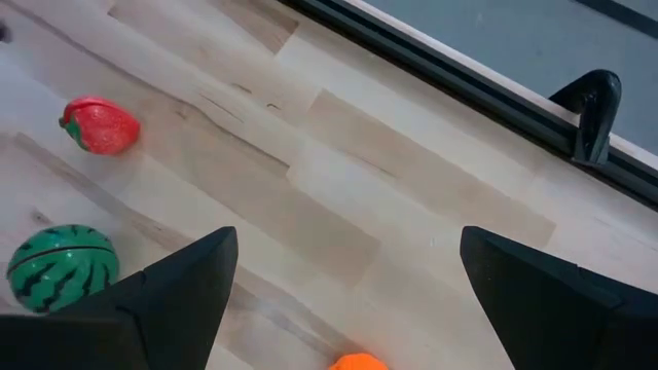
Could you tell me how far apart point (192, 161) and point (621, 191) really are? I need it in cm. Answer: 35.6 centimeters
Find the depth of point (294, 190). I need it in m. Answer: 0.278 meters
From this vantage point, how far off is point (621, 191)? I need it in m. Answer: 0.271 meters
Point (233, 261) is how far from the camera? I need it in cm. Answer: 10.1 centimeters
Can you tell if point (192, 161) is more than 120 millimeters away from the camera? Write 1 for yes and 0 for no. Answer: 1
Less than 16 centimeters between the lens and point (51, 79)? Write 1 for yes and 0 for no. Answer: 0
